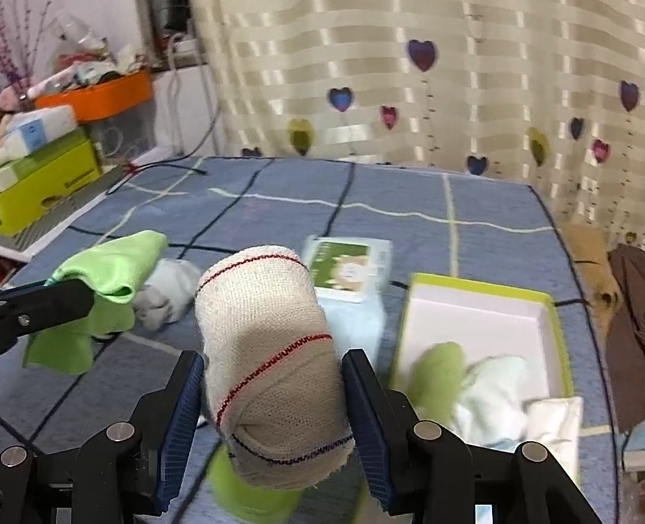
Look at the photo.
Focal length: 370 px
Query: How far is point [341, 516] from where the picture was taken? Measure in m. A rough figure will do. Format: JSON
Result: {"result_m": 0.21}
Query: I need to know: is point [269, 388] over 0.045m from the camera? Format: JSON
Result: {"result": true}
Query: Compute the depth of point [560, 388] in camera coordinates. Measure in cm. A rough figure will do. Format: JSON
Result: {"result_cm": 26}
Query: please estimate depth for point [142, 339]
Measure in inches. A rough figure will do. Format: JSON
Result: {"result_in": 13}
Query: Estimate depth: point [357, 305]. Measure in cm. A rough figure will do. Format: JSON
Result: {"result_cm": 28}
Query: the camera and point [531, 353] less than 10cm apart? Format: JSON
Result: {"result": false}
